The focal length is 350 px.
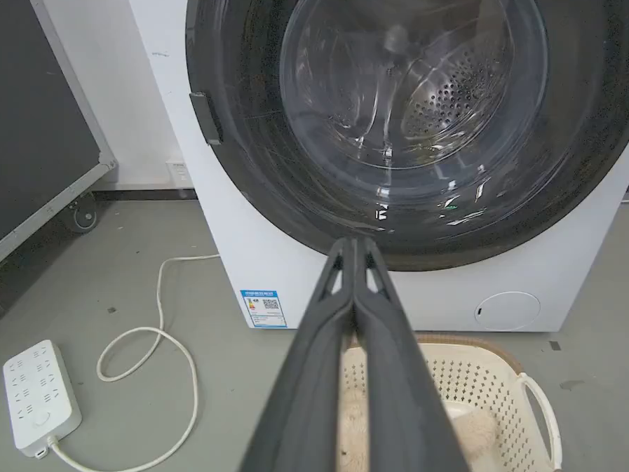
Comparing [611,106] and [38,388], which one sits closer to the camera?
[611,106]

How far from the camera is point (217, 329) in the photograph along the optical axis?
2.518 ft

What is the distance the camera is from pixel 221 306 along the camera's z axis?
2.689 ft

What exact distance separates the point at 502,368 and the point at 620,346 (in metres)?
0.340

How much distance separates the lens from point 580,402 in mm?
514

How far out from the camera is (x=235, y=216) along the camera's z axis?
0.539 meters

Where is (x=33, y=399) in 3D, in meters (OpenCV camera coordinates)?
(-0.513, 0.299, 0.680)

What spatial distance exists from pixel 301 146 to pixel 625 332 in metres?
0.711

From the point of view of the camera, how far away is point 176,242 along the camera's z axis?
3.470 ft

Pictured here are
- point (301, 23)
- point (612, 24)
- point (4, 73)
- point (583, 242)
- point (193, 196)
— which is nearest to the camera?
point (612, 24)

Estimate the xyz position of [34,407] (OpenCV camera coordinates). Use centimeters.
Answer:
(-50.2, 30.8, 66.6)

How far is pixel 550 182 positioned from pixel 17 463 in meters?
0.927

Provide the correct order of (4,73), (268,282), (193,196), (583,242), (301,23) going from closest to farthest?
(301,23), (583,242), (268,282), (4,73), (193,196)

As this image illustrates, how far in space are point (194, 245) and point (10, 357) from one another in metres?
0.456

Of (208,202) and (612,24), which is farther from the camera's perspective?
(208,202)

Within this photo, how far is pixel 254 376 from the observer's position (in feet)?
2.173

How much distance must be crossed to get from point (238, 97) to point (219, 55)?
0.047m

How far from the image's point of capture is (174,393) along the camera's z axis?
0.667 metres

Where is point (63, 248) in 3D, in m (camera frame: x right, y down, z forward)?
(-0.761, 0.038, 1.137)

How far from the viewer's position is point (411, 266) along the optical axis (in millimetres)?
481

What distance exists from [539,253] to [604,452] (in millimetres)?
320

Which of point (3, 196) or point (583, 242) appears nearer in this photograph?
point (583, 242)

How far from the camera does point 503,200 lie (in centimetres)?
39.7
